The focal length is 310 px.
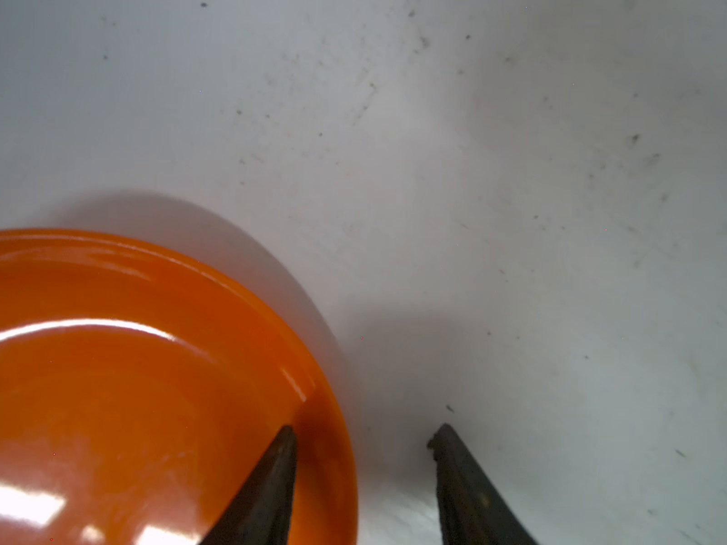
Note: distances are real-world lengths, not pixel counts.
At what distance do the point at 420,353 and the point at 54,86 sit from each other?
0.439ft

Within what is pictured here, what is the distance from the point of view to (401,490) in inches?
3.75

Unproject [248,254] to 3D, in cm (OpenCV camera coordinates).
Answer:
(-3.5, -0.5, 9.3)

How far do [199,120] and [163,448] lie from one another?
9.1 centimetres

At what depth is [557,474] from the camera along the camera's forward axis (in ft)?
0.304

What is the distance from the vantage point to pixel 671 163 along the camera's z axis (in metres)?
0.086

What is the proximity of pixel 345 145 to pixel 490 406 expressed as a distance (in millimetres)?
85

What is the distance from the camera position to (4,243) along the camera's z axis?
0.270 ft

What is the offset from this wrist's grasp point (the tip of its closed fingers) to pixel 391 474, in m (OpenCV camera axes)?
(0.009, 0.009, 0.000)

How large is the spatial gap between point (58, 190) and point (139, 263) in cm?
3.9

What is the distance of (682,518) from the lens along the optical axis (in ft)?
0.299

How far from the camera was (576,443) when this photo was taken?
3.61 inches

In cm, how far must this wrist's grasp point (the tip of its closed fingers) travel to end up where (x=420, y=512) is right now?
2.7

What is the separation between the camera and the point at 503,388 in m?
0.092

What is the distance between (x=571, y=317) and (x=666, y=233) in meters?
0.035

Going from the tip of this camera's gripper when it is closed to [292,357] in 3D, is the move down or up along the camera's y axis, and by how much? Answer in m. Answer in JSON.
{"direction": "up", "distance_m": 0.027}

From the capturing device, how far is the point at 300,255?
9.2cm

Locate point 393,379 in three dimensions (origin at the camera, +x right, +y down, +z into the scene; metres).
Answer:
(0.009, 0.030, 0.094)

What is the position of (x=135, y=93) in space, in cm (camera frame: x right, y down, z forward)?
(-6.9, -5.0, 9.1)

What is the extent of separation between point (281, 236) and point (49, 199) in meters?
0.072

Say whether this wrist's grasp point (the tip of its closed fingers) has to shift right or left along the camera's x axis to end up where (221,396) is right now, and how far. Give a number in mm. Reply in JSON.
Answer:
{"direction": "left", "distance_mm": 42}

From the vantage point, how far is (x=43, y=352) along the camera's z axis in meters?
0.090
